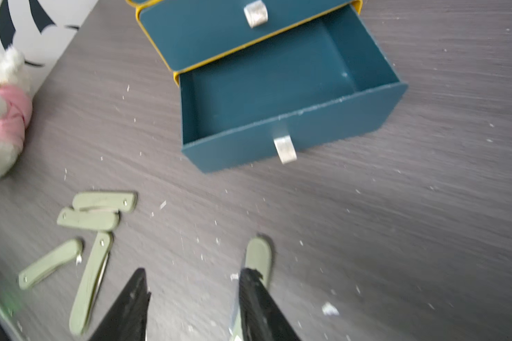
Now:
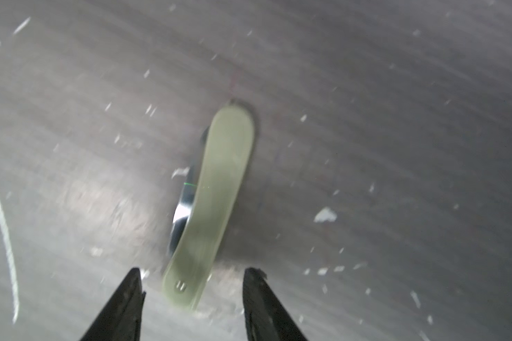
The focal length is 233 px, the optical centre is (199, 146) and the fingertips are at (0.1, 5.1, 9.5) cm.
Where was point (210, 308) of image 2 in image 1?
out of view
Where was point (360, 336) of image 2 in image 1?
out of view
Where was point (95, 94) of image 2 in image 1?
[192, 234]
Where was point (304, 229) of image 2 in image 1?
[317, 319]
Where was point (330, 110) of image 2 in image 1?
[316, 237]
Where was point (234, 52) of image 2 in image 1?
[257, 209]
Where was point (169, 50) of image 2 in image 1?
[226, 210]
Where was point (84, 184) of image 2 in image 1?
[185, 284]
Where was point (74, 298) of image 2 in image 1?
out of view
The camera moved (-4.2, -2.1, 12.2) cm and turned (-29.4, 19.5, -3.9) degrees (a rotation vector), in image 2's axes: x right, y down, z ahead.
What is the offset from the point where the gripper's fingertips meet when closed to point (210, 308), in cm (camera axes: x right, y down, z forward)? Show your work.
Same point in image 1: out of view, so can't triangulate
Depth by eye: about 12.4 cm
Right of the camera: about 0.6 cm
Down from the camera: about 8.0 cm
Offset = (right, down, depth) - fingertips = (0.6, 8.0, 12.4) - (0.1, 5.1, 9.5) = (0.5, 2.9, 2.9) cm
Between the fingers? no
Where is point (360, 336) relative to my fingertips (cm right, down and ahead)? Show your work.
Same point in image 1: out of view, so can't triangulate
Depth by eye: about 12.3 cm
Right of the camera: about 8.6 cm
Down from the camera: about 9.4 cm
Offset = (right, down, depth) - fingertips = (8.6, 9.4, 12.3) - (0.1, 5.1, 9.5) = (8.5, 4.3, 2.8) cm
Between the fingers? no
